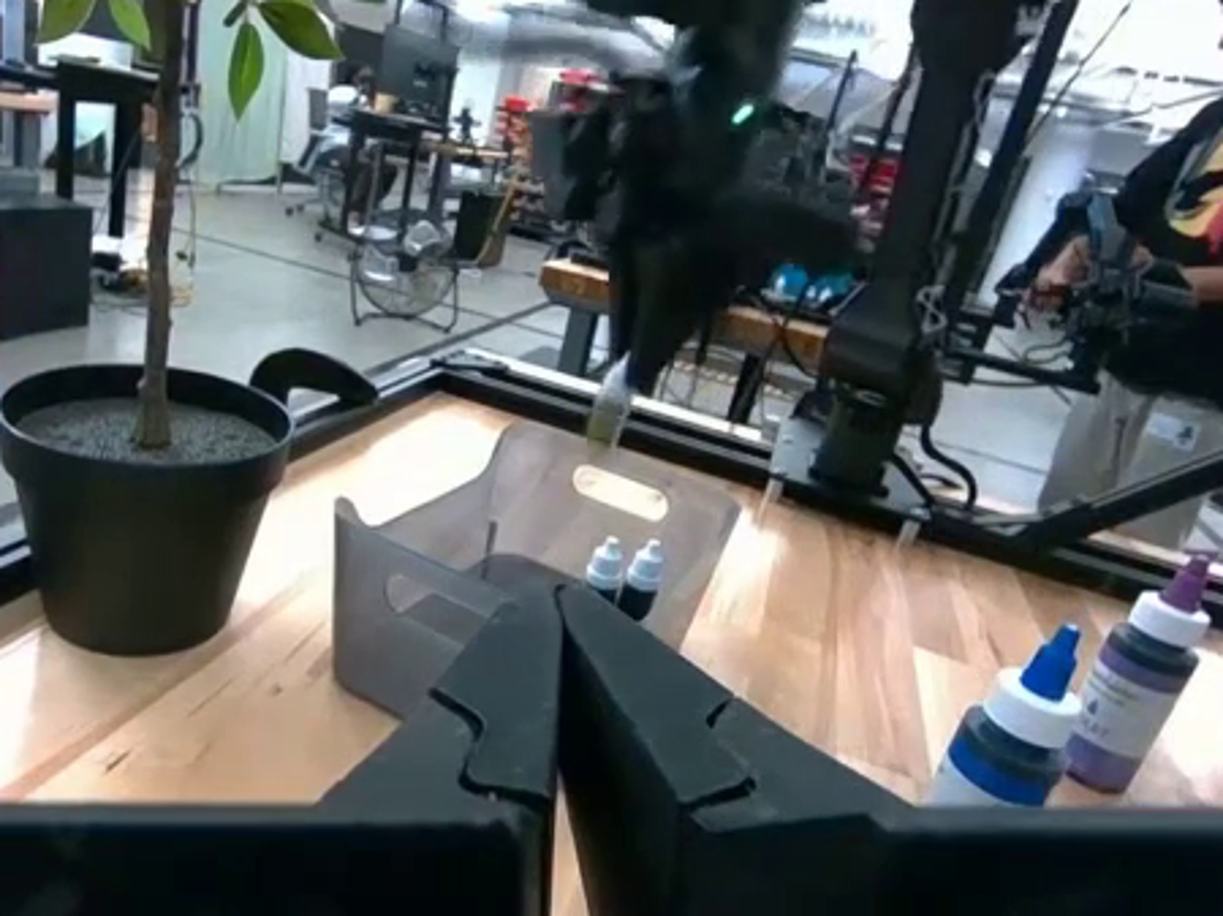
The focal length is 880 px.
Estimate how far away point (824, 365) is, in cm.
69.1
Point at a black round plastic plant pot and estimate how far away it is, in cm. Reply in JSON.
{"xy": [137, 525], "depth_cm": 34.2}
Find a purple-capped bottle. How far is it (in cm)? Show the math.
Location: (1145, 664)
Edges: (1082, 783), (1202, 558)
Size in the image = √((1202 - 1082)² + (783 - 558)²) = 255 px
Actual size ≈ 12.3 cm
Depth = focal length × actual size / size in the image = 880 × 12.3 / 255 = 42.4 cm
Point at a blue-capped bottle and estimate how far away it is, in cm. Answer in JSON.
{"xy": [1001, 770], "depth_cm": 30.6}
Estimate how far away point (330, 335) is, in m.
3.30
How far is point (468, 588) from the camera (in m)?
0.34
